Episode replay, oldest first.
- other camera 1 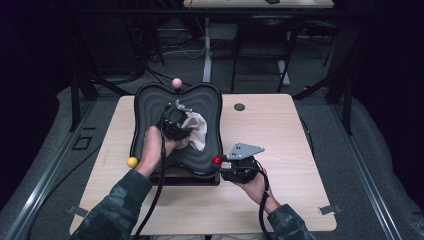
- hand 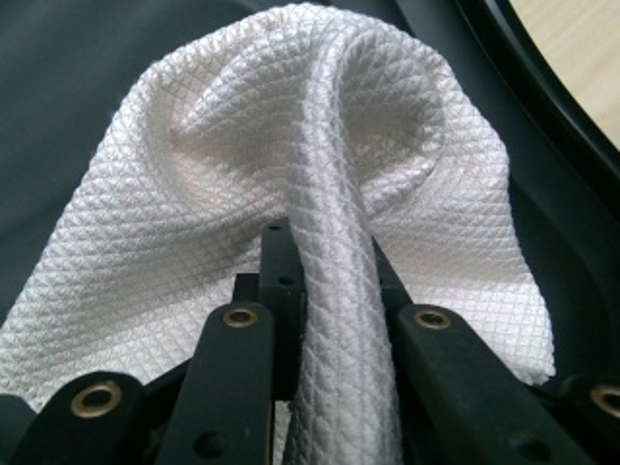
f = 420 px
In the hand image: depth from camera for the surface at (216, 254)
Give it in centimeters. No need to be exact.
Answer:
16 centimetres or so.
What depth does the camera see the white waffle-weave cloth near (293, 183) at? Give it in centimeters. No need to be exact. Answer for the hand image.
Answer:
Somewhere near 10 centimetres.
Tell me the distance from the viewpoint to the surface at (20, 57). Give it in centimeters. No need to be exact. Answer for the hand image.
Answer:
25 centimetres or so.
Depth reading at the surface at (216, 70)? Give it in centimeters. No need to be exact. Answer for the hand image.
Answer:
The depth is 14 centimetres.
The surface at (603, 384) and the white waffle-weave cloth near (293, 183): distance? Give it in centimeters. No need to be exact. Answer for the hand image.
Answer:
Looks like 7 centimetres.
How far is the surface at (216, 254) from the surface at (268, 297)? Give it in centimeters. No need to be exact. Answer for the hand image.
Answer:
~8 centimetres
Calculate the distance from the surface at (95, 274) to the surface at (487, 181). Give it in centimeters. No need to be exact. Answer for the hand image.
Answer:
Roughly 14 centimetres in a straight line.
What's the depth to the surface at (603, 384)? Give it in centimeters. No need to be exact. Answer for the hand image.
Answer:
Around 7 centimetres.
